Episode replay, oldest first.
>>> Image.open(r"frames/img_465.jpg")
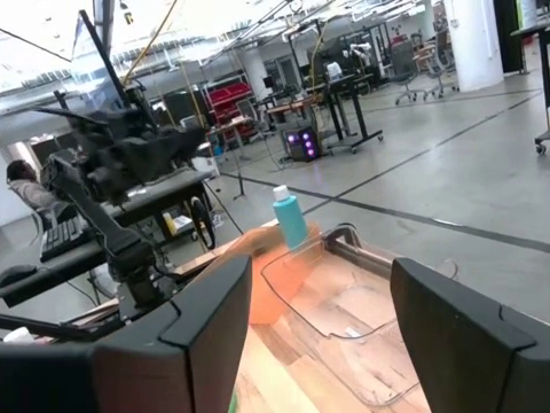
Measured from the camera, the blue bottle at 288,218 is 0.74 m away.
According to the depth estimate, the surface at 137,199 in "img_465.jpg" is 1.39 m from the camera.
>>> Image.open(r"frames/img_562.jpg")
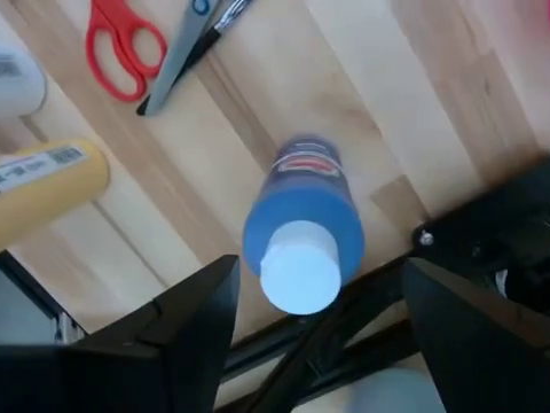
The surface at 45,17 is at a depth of 0.26 m.
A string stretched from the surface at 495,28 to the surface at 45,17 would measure 0.30 m.
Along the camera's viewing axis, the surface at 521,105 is 0.24 m out.
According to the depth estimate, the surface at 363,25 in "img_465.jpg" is 5.82 m from the camera.
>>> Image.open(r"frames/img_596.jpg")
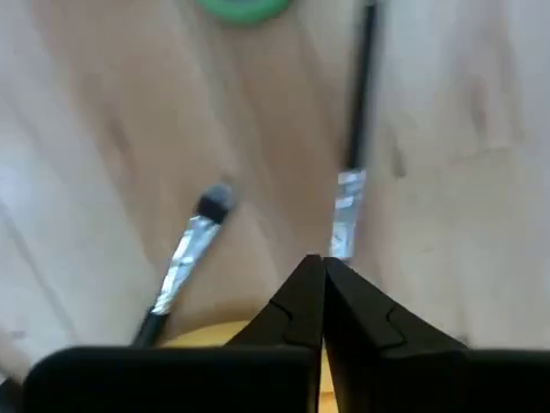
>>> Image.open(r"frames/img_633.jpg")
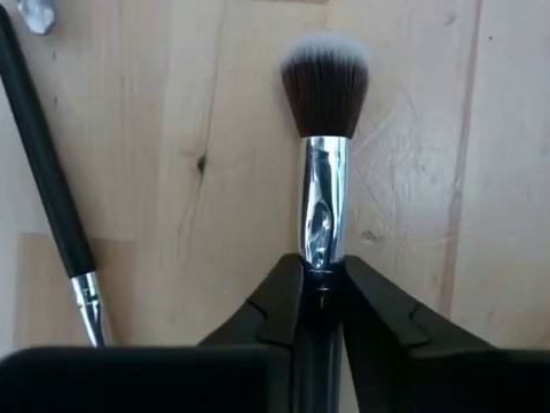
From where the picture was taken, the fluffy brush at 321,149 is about 0.09 m away.
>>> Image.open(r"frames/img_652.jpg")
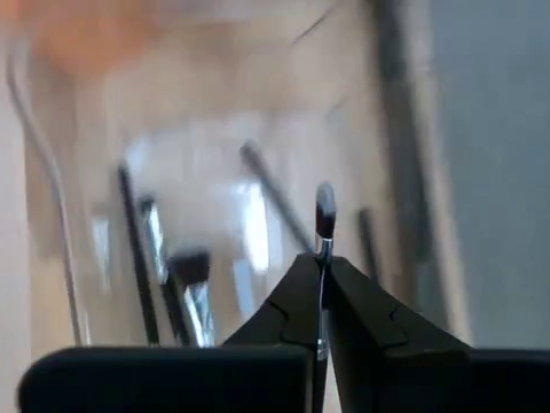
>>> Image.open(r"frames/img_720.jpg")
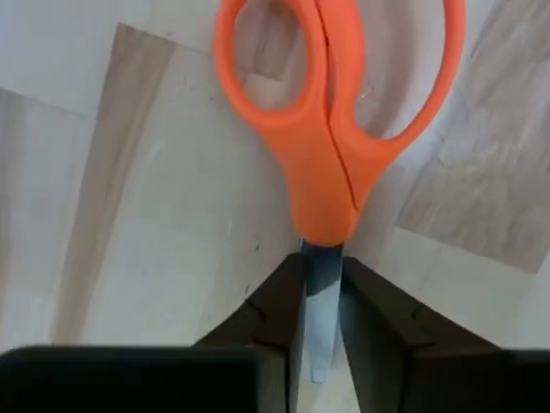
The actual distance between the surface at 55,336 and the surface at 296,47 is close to 0.10 m.
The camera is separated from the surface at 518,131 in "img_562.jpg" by 0.25 m.
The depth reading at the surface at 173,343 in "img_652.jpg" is 0.23 m.
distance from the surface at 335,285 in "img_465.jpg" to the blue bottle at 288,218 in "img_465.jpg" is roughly 0.16 m
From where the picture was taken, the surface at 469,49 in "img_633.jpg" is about 0.08 m away.
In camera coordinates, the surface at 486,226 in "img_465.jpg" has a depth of 2.28 m.
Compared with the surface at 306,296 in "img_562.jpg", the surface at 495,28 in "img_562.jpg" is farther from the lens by 0.11 m.
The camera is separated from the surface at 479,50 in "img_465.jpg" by 5.72 m.
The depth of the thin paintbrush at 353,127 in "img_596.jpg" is 0.12 m.
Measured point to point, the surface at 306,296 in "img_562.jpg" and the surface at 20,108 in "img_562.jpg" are 0.26 m apart.
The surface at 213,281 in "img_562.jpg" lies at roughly 0.09 m from the camera.
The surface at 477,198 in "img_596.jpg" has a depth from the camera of 0.12 m.
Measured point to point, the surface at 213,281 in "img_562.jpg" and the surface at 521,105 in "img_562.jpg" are 0.25 m apart.
